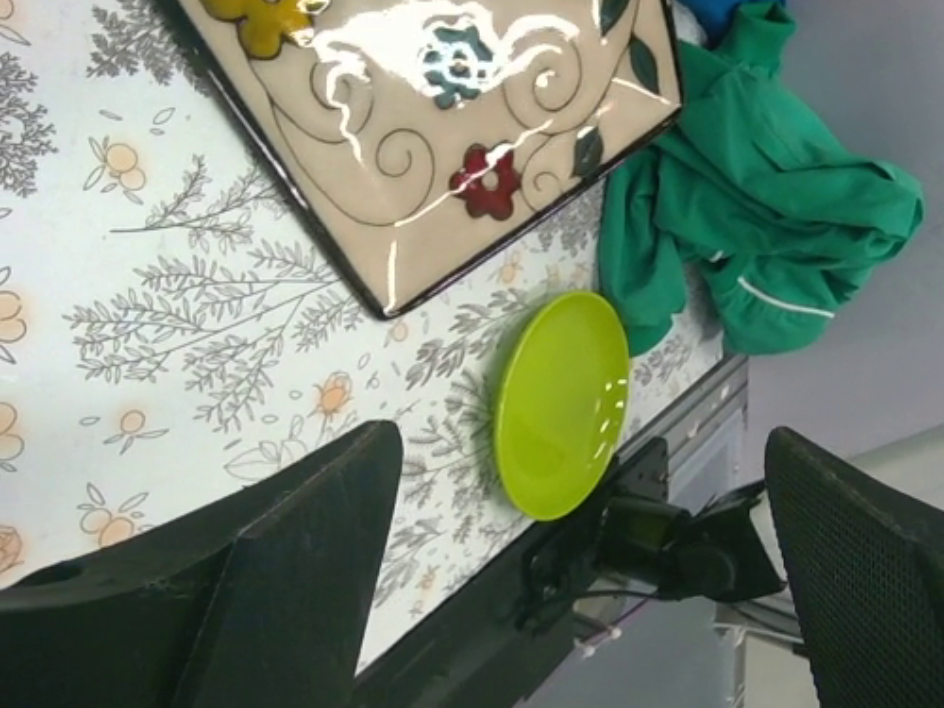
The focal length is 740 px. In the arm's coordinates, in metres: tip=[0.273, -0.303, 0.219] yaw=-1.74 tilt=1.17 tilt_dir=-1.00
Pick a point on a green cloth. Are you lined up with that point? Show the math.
Green cloth: at (746, 191)
Spot straight below the gripper: (76, 339)
Gap right in the image ≈ 0.373 m
Gap up in the image ≈ 0.050 m
Image right, in the arm's axes = (cos(yaw), sin(yaw)) = (cos(-1.74), sin(-1.74)) = (-0.168, -0.986)
Image up, in the arm's axes = (-sin(yaw), cos(yaw)) = (0.986, -0.168)
Move = gap right × image right + gap up × image up = 0.373 × (-0.168, -0.986) + 0.050 × (0.986, -0.168) = (-0.013, -0.376) m
New position = tip + move = (0.273, -0.303) + (-0.013, -0.376) = (0.260, -0.679) m
Distance to move = √((-0.013)² + (-0.376)²) = 0.376 m
Lined up (within 0.02 m)? 0.376 ≥ 0.02, so no
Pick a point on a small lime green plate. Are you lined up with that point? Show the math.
Small lime green plate: at (563, 397)
Spot straight below the gripper: (76, 339)
Gap right in the image ≈ 0.285 m
Gap up in the image ≈ -0.086 m
Image right, in the arm's axes = (cos(yaw), sin(yaw)) = (cos(-1.74), sin(-1.74)) = (-0.168, -0.986)
Image up, in the arm's axes = (-sin(yaw), cos(yaw)) = (0.986, -0.168)
Move = gap right × image right + gap up × image up = 0.285 × (-0.168, -0.986) + (-0.086) × (0.986, -0.168) = (-0.133, -0.267) m
New position = tip + move = (0.273, -0.303) + (-0.133, -0.267) = (0.140, -0.570) m
Distance to move = √((-0.133)² + (-0.267)²) = 0.298 m
Lined up (within 0.02 m)? 0.298 ≥ 0.02, so no
